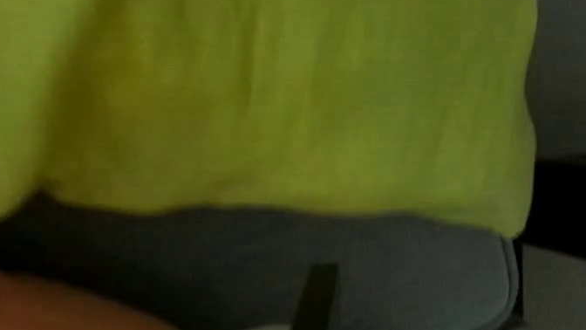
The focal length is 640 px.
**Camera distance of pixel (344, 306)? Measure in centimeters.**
41.7 cm

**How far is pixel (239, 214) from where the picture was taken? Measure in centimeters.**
39.6 cm

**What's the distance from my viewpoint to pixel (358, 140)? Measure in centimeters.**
29.0 cm

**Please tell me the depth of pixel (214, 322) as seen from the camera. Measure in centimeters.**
39.5 cm

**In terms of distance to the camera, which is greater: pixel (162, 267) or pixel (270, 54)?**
pixel (162, 267)

